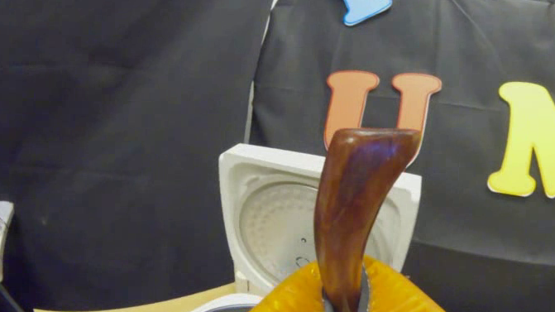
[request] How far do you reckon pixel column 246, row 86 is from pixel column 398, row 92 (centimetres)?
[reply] 46.1 centimetres.
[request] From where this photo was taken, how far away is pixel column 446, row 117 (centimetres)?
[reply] 50.8 centimetres.
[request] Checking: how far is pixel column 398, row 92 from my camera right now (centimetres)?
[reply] 58.2 centimetres.
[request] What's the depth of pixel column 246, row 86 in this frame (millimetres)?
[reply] 813 millimetres.
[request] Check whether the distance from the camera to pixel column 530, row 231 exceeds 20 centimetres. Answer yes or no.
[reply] Yes.
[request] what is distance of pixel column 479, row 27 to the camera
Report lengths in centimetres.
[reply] 44.4 centimetres.
